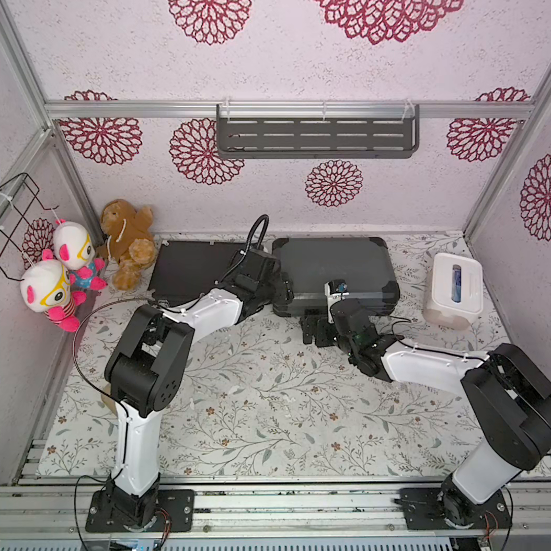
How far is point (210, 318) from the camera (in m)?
0.635
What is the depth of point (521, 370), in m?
0.492
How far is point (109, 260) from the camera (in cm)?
116.6
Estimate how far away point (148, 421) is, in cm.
55.5
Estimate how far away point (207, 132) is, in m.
1.014
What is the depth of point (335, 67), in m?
0.888
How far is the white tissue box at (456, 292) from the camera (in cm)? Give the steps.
Opposite edges: (449, 329), (462, 256)
Actual size ≈ 20.6 cm
Size in the image = √((462 - 449)² + (329 - 256)²) = 74 px
Focal length ≈ 390 px
Depth = focal length × actual size / size in the image = 390 × 20.6 / 74 = 108.6 cm
